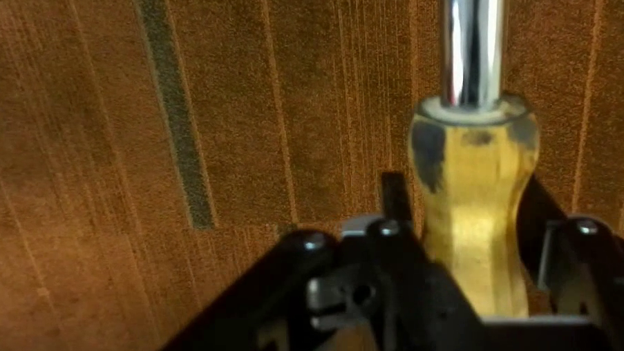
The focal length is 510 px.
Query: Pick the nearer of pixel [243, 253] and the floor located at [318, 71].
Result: the floor located at [318, 71]
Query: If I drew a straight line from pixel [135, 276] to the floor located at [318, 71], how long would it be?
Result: 0.657m
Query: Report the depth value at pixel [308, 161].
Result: 1.065m
